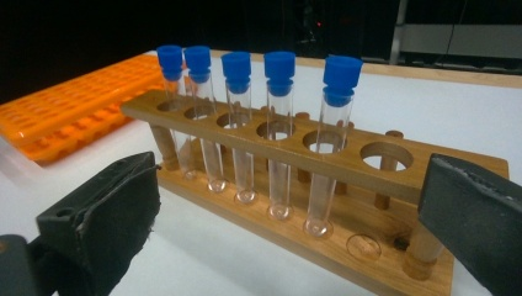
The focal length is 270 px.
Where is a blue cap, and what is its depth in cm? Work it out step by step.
Pixel: (169, 52)
Edges: (169, 45), (169, 79)
Span in pixels = 79 - 45 = 34 px
Real span: about 2.2 cm
Depth = focal length * real span / span in pixels = 270 * 2.2 / 34 = 17.5 cm
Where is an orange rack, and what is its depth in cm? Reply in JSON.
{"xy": [53, 120], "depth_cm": 29.7}
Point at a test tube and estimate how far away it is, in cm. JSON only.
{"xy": [342, 65], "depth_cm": 11.4}
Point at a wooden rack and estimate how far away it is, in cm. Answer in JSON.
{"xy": [363, 250], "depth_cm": 16.4}
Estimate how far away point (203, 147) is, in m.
0.194
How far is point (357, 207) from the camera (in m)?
0.189
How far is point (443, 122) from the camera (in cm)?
28.5
